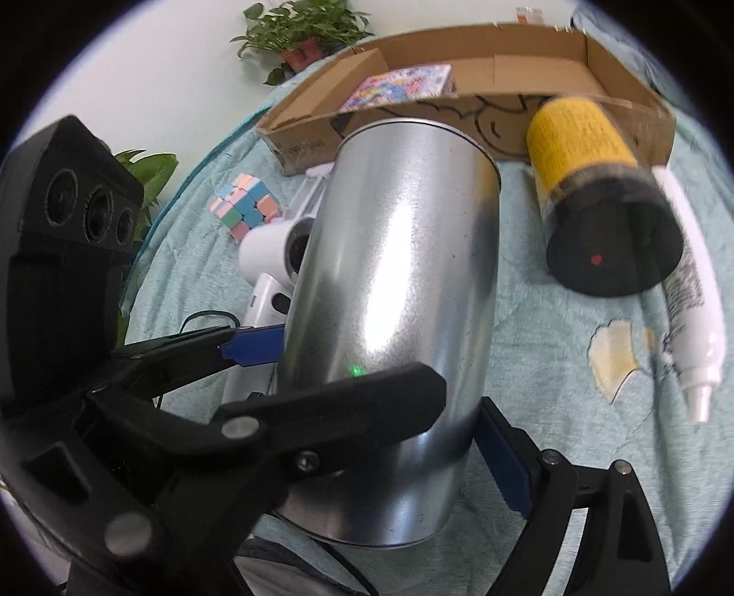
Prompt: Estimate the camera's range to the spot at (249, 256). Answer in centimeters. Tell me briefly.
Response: 18.8 centimetres, roughly.

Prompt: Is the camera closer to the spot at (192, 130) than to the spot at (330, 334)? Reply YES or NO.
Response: NO

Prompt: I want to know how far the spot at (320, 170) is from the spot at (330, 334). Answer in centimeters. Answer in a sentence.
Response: It's about 24.5 centimetres.

